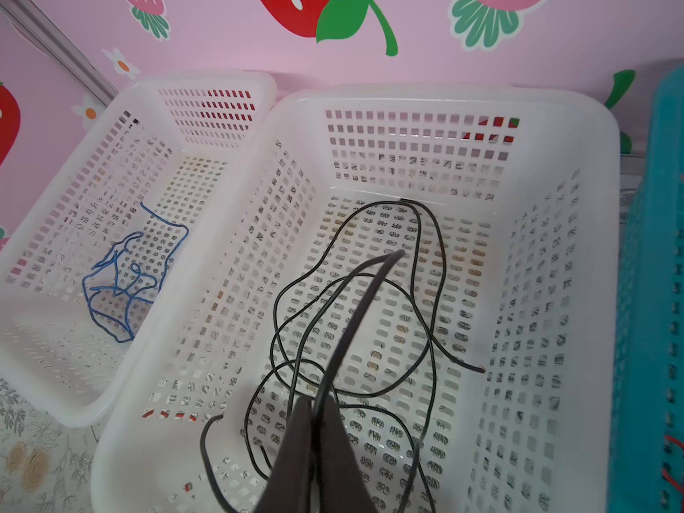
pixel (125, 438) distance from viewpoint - 7.4 inches
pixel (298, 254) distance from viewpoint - 12.6 inches
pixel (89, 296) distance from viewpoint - 14.5 inches
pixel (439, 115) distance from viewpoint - 9.8 inches
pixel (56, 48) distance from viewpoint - 16.7 inches
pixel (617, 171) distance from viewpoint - 7.2 inches
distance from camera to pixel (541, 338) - 7.3 inches
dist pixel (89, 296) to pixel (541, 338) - 19.8 inches
